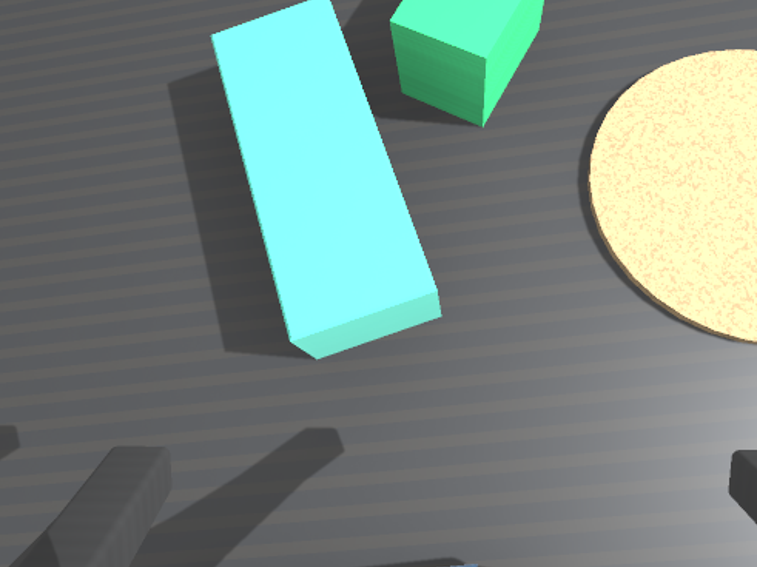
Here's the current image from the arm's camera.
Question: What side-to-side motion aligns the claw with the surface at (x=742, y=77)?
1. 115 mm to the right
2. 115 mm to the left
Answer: 1. 115 mm to the right

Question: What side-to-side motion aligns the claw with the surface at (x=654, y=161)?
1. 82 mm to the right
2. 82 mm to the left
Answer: 1. 82 mm to the right

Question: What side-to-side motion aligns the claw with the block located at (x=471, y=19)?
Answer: 18 mm to the right

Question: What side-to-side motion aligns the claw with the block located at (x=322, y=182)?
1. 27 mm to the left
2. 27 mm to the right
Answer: 1. 27 mm to the left

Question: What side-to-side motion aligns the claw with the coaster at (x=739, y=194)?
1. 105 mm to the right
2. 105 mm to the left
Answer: 1. 105 mm to the right

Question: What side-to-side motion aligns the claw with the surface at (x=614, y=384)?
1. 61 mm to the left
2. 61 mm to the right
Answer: 2. 61 mm to the right

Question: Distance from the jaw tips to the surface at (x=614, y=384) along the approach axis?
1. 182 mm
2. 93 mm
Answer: 2. 93 mm

